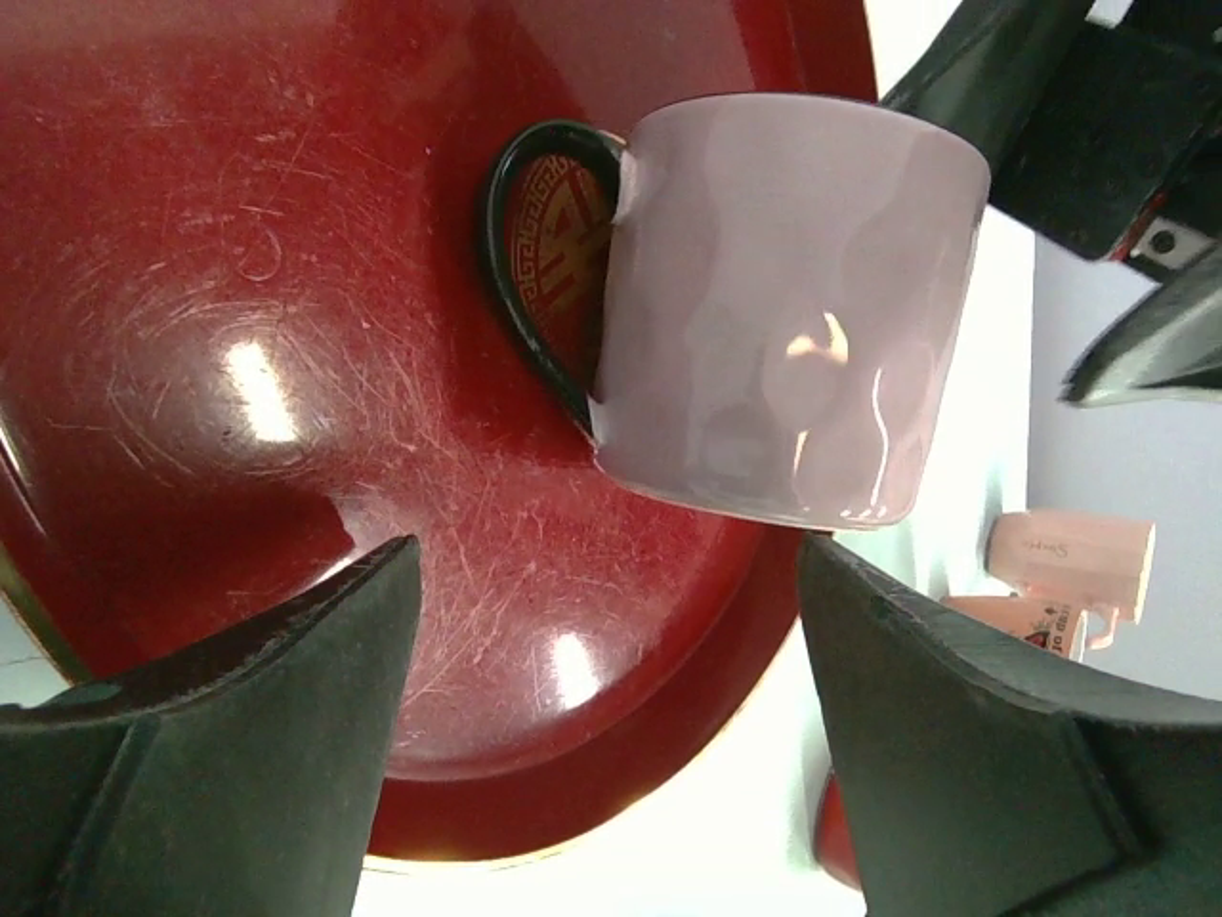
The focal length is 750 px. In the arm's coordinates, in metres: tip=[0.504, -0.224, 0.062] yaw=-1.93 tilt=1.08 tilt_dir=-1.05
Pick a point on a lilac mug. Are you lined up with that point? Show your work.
Lilac mug: at (795, 230)
Going straight down, the gripper lands at: (467, 524)
Offset right in the image ≈ 0.025 m
Offset up in the image ≈ 0.063 m
Image right, in the arm's axes = (cos(yaw), sin(yaw)) = (cos(-1.93), sin(-1.93)) = (-0.352, -0.936)
Image up, in the arm's axes = (-sin(yaw), cos(yaw)) = (0.936, -0.352)
Move = offset right * image right + offset up * image up = 0.025 * (-0.352, -0.936) + 0.063 * (0.936, -0.352) = (0.050, -0.046) m
New position = tip + move = (0.504, -0.224) + (0.050, -0.046) = (0.554, -0.270) m
Distance to move = sqrt(0.050^2 + (-0.046)^2) = 0.068 m
Lined up (within 0.02 m)? 0.068 >= 0.02, so no
